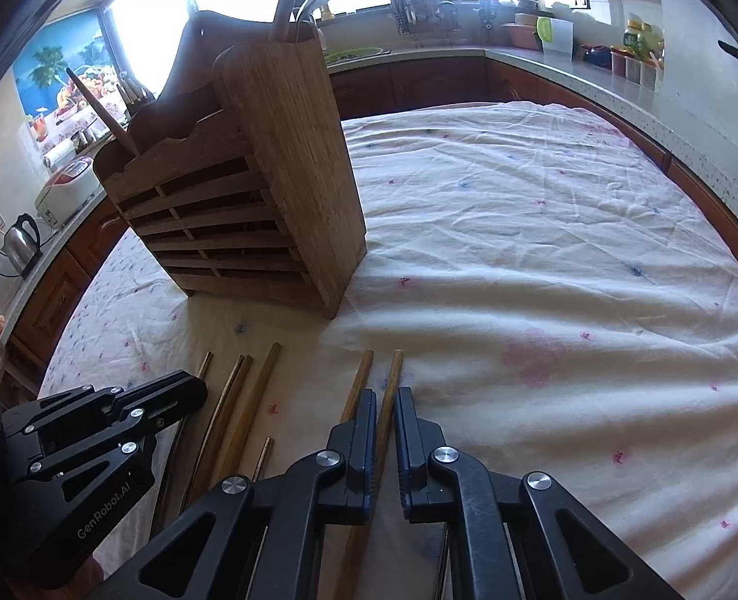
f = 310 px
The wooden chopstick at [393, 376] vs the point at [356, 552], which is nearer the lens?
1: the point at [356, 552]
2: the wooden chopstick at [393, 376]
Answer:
1
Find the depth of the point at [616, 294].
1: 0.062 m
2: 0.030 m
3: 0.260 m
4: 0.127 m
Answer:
4
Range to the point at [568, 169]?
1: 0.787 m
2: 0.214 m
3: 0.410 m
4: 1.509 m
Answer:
2
